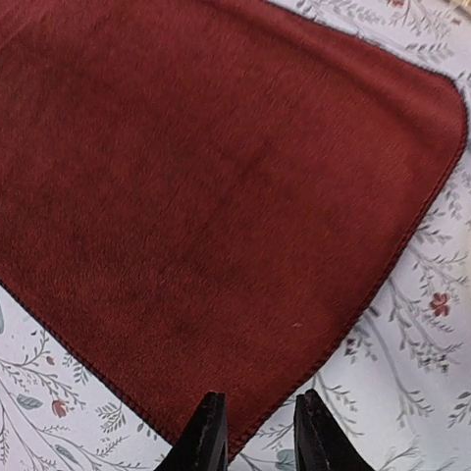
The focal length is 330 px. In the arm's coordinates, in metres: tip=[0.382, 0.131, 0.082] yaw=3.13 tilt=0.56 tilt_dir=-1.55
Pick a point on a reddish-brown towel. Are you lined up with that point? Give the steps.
Reddish-brown towel: pixel (193, 181)
Spot straight below the gripper: (262, 352)
Gap right in the picture ≈ -0.035 m
Gap up in the picture ≈ 0.092 m
Picture right, in the arm's axes = (cos(yaw), sin(yaw)) = (cos(3.13), sin(3.13)) = (-1.000, 0.012)
Picture up, in the arm's axes = (-sin(yaw), cos(yaw)) = (-0.012, -1.000)
Move = gap right × picture right + gap up × picture up = -0.035 × (-1.000, 0.012) + 0.092 × (-0.012, -1.000) = (0.034, -0.092) m
New position = tip + move = (0.382, 0.131) + (0.034, -0.092) = (0.416, 0.039) m
Distance to move = √(0.034² + (-0.092)²) = 0.098 m
Lined up (within 0.02 m)? 0.098 ≥ 0.02, so no
